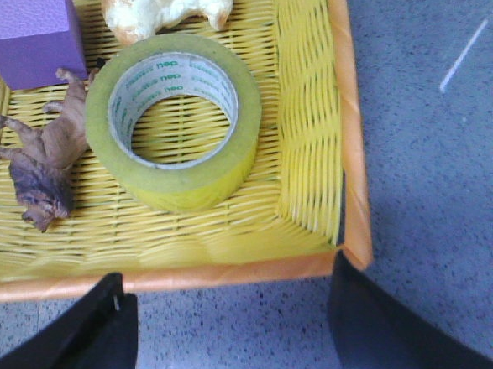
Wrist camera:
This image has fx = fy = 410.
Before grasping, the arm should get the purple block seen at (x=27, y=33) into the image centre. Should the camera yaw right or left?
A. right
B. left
B
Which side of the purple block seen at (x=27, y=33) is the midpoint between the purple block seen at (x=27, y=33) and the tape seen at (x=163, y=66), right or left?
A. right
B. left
A
